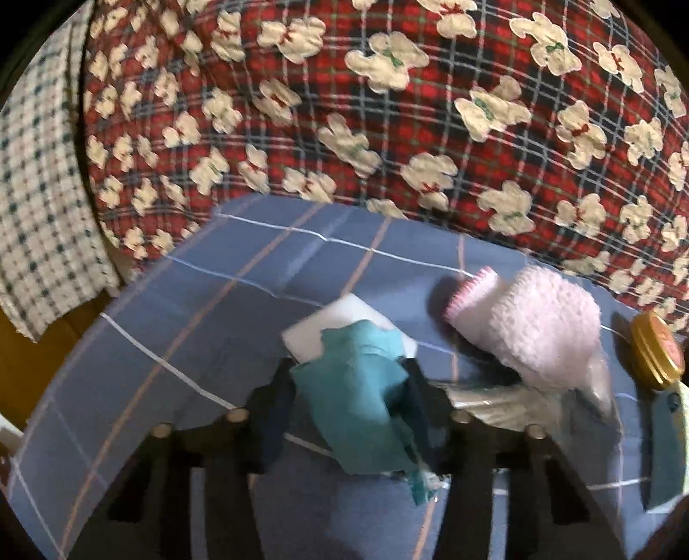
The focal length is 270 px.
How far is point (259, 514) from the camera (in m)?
0.092
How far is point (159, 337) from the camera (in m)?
0.158
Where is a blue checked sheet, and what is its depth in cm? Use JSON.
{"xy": [183, 346], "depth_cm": 15.6}
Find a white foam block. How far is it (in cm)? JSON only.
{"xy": [302, 337], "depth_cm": 14.3}
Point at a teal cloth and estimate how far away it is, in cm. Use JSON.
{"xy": [348, 387], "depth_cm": 9.4}
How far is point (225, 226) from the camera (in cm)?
27.8
